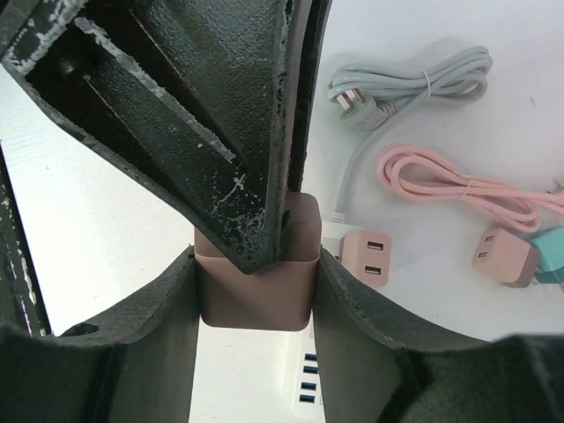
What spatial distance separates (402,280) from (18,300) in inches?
13.04

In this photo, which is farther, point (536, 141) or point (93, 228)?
point (536, 141)

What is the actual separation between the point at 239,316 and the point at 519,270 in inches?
12.65

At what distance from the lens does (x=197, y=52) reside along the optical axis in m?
0.08

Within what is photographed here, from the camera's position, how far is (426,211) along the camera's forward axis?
1.238 feet

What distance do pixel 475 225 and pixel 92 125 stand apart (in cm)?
38.1

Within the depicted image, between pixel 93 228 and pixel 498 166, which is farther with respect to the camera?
pixel 498 166

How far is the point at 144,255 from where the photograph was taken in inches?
12.57

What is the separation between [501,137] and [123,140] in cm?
41.9

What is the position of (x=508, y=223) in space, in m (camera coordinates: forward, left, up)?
(0.374, -0.217, -0.011)

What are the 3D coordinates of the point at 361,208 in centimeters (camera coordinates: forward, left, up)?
(36.5, -7.5, 0.3)

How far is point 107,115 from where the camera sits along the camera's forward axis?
0.09 metres

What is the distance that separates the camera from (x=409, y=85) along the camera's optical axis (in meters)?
0.36

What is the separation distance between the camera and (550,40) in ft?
1.46

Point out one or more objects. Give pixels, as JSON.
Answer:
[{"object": "pink cable", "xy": [458, 189]}]

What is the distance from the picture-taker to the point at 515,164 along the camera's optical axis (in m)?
0.41

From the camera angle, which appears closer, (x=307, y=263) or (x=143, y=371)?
(x=143, y=371)

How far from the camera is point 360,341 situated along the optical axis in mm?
77
